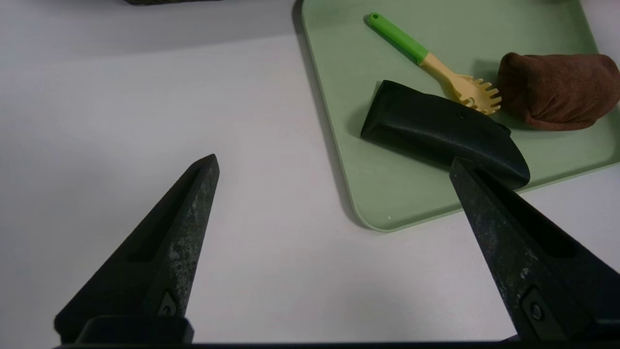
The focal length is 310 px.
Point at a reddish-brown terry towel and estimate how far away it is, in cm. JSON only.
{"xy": [558, 88], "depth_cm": 31.0}
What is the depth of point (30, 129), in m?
0.262
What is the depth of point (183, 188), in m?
0.100
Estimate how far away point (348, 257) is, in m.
0.302
